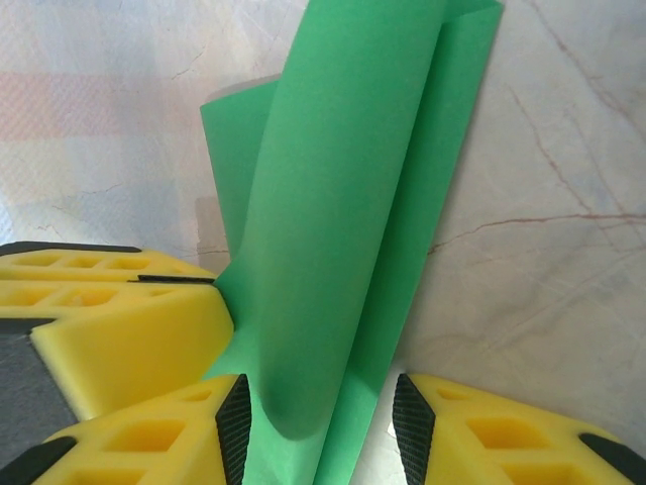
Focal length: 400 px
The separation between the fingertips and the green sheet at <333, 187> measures 51 mm.
